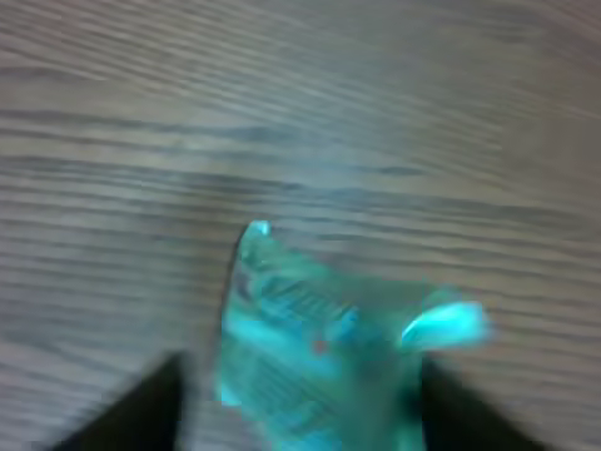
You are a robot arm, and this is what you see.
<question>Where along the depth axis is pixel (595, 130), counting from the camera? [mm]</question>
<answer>228</answer>
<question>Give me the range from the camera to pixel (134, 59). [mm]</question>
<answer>188</answer>
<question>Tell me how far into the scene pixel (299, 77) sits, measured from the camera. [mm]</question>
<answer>200</answer>
